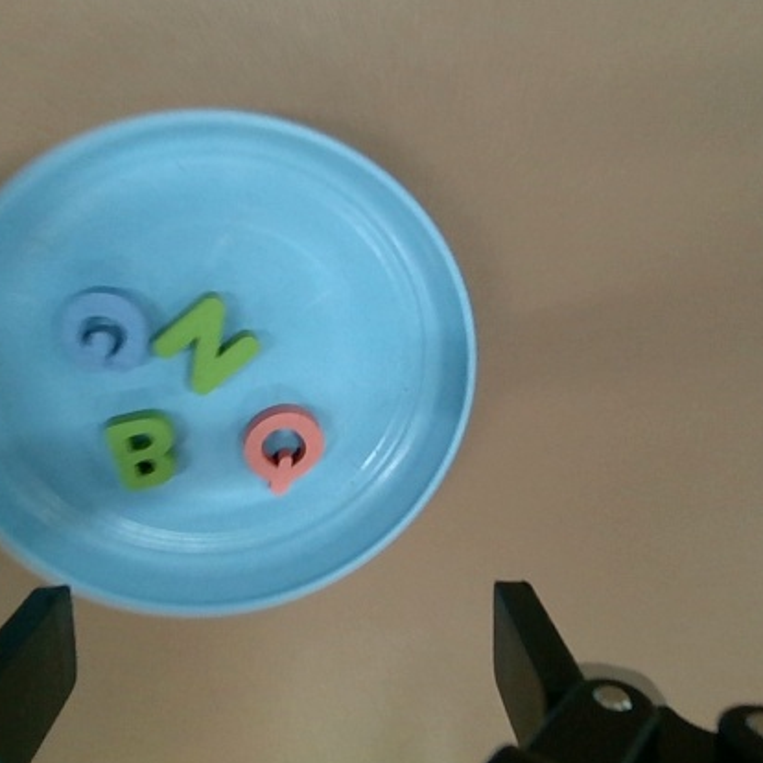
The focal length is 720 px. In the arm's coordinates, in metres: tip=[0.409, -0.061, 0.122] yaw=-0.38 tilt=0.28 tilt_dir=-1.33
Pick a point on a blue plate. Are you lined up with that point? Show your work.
Blue plate: at (155, 212)
Where the gripper would land: (246, 382)
Gap right in the picture ≈ -0.029 m
Gap up in the picture ≈ 0.068 m
Picture right, in the arm's axes = (cos(yaw), sin(yaw)) = (cos(-0.38), sin(-0.38)) = (0.929, -0.371)
Picture up, in the arm's axes = (-sin(yaw), cos(yaw)) = (0.371, 0.929)
Move = gap right · picture right + gap up · picture up = -0.029 · (0.929, -0.371) + 0.068 · (0.371, 0.929) = (-0.002, 0.074) m
Goal = tip + move = (0.409, -0.061) + (-0.002, 0.074) = (0.407, 0.013) m
Length of the move = √((-0.002)² + 0.074²) = 0.074 m
Lined up (within 0.02 m)? 0.074 ≥ 0.02, so no
